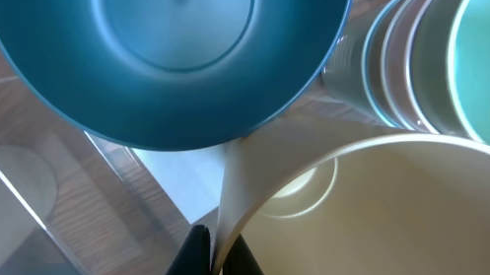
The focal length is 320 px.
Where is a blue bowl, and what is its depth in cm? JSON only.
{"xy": [168, 41], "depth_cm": 20.8}
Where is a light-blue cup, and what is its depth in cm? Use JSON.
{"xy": [489, 50], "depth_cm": 15.6}
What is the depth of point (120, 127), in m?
0.16
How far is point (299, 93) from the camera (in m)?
0.15
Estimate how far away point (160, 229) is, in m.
0.26
